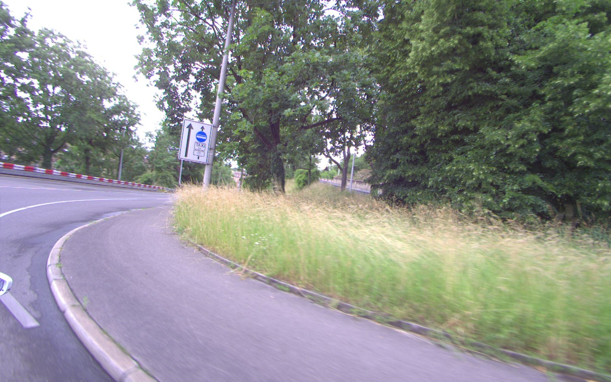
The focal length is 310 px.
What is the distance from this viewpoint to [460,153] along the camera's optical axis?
37.2ft

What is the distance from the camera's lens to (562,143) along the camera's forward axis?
28.9ft

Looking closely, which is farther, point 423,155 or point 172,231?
point 423,155

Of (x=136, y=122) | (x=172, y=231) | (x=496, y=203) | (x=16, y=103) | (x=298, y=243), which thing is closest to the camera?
(x=298, y=243)

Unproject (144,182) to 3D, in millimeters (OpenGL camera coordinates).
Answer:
(-26108, 2646, -50655)

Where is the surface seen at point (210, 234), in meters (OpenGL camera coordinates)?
(-2.06, -0.71, -6.72)

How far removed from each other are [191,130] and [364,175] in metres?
57.0

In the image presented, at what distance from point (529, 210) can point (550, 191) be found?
2.90ft

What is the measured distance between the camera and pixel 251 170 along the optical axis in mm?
22748

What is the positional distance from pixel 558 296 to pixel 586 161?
6.85 metres

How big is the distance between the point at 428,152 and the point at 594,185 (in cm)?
521

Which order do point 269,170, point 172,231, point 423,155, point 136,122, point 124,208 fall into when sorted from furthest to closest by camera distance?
1. point 136,122
2. point 269,170
3. point 124,208
4. point 423,155
5. point 172,231

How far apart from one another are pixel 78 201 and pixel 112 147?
33.4 metres

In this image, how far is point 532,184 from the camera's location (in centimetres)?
916

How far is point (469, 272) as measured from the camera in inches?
165

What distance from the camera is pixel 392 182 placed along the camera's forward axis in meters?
14.2

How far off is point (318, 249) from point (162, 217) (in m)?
9.87

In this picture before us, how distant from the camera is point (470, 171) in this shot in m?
10.6

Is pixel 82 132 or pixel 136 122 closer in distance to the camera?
pixel 82 132

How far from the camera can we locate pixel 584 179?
8959 millimetres

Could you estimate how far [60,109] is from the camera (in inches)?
1175

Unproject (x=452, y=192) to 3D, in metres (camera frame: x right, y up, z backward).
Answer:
(5.03, 0.24, -10.82)

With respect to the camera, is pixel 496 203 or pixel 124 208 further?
pixel 124 208
